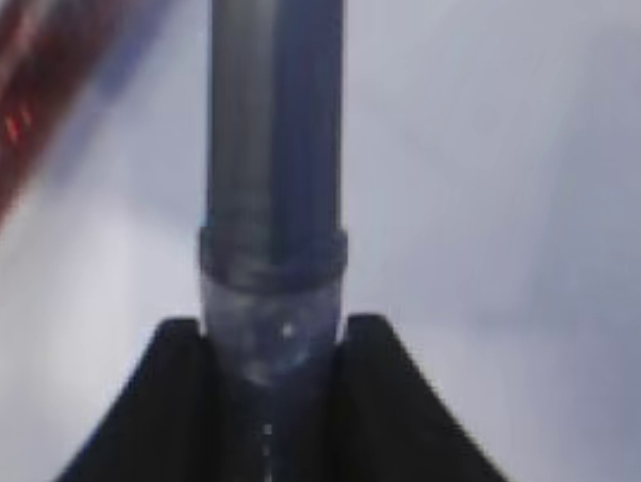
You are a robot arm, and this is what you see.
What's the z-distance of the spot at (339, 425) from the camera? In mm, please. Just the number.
103

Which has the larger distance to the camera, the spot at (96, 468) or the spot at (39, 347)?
spot at (39, 347)

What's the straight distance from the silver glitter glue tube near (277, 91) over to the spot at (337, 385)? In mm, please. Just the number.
27

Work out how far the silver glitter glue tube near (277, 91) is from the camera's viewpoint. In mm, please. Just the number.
96

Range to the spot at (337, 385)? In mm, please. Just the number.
106

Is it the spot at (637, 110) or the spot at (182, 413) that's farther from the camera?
spot at (637, 110)

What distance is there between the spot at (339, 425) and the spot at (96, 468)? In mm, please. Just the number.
23

